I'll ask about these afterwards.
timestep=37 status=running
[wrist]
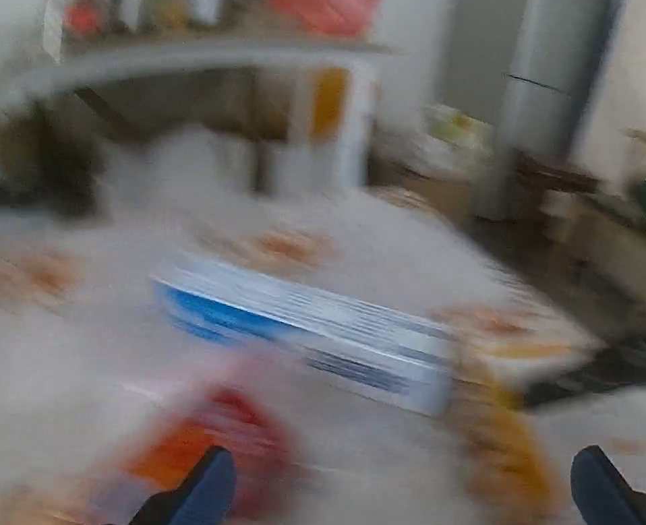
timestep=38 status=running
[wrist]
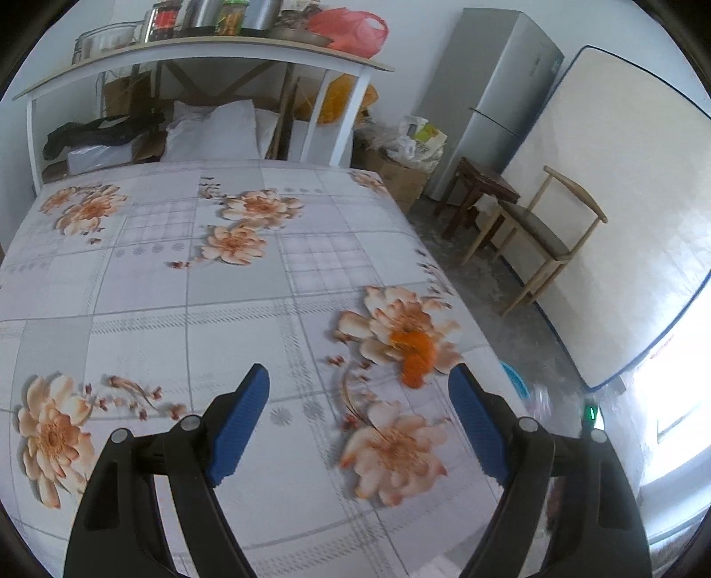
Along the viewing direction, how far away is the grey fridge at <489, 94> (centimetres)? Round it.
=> 119 centimeters
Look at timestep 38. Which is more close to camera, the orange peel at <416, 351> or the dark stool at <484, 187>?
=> the orange peel
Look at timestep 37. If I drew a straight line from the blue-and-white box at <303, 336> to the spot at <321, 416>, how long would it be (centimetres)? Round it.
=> 5 centimeters
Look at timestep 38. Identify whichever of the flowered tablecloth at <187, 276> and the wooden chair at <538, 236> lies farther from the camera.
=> the wooden chair
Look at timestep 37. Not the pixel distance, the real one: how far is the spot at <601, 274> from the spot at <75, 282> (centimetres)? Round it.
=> 190 centimeters
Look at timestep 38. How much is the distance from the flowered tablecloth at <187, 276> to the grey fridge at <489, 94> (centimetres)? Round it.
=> 186 centimeters
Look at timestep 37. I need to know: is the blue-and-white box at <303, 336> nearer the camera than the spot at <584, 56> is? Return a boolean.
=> true
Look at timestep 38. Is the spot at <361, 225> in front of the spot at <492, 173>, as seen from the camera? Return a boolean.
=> true
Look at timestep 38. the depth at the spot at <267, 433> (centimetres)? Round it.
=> 17 centimeters
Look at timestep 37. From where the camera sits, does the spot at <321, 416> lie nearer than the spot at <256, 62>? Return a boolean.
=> true
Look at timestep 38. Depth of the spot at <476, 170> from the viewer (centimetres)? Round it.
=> 126 centimeters
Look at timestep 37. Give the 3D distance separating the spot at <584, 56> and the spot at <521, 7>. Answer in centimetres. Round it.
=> 42 centimeters
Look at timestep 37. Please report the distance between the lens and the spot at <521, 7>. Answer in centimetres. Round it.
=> 148 centimeters
